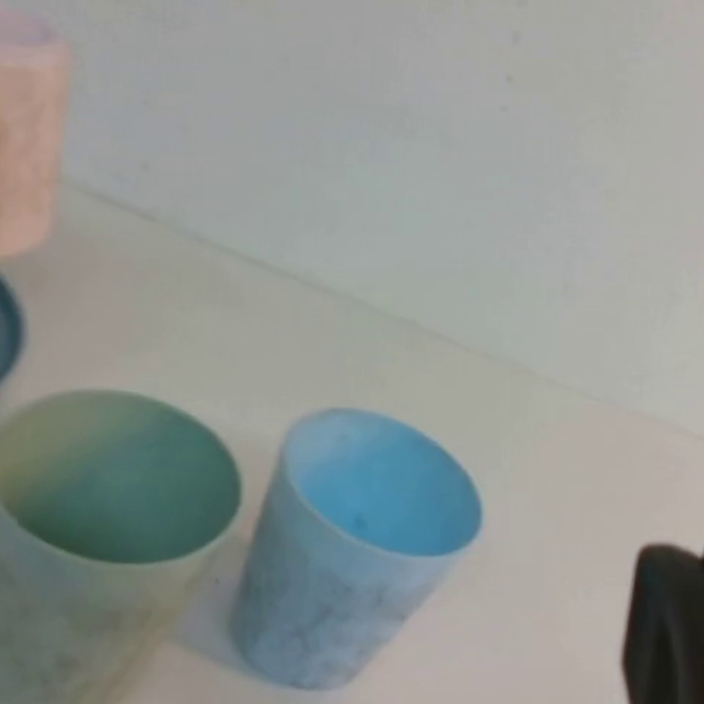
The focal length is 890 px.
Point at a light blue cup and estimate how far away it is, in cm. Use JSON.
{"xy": [370, 514], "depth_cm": 36.7}
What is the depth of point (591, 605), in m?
0.456
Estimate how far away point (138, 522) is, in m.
0.323
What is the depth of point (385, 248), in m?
0.614
